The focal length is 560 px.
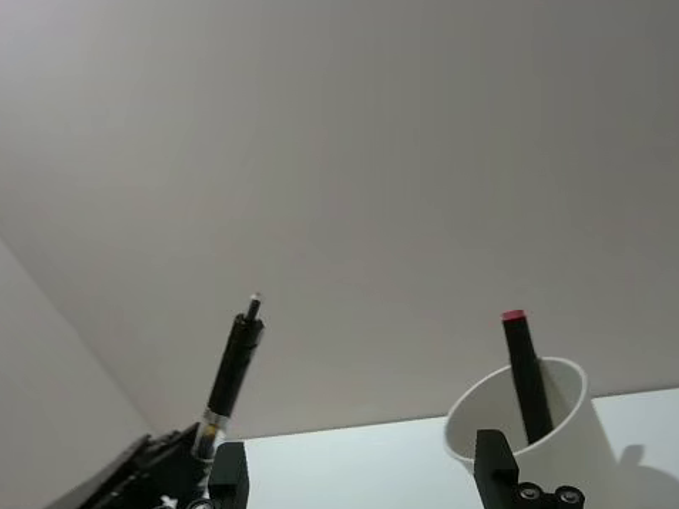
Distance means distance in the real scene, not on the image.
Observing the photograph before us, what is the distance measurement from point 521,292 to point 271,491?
38.4cm

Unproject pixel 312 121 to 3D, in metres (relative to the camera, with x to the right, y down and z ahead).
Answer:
(-0.022, -0.108, 0.463)

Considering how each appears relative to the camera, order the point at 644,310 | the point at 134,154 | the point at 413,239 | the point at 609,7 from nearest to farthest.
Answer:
the point at 609,7
the point at 644,310
the point at 413,239
the point at 134,154

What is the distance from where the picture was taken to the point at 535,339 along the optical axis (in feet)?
1.549

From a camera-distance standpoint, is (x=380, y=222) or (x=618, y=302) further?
(x=380, y=222)

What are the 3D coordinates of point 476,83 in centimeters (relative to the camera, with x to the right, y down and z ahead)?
(9.2, -11.5, 38.2)

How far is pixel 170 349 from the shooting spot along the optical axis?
77.9cm

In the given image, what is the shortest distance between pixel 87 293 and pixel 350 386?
1.397 feet

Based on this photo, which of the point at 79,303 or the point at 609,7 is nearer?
the point at 609,7

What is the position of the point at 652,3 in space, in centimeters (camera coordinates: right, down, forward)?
(17.1, -13.7, 31.0)

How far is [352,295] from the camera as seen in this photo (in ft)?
1.804

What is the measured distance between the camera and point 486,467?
0.157 metres

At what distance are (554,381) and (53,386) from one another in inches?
26.07

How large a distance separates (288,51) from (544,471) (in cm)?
34.3

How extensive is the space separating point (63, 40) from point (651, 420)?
2.009ft

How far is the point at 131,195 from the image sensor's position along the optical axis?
62.3 centimetres

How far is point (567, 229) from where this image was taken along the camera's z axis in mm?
405

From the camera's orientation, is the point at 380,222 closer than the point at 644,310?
No

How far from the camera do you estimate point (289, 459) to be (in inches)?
26.22

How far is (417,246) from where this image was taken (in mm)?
480

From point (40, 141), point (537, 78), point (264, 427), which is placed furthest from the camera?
point (264, 427)

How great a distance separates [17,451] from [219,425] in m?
0.605

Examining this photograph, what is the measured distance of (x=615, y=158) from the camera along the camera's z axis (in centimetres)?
36.3
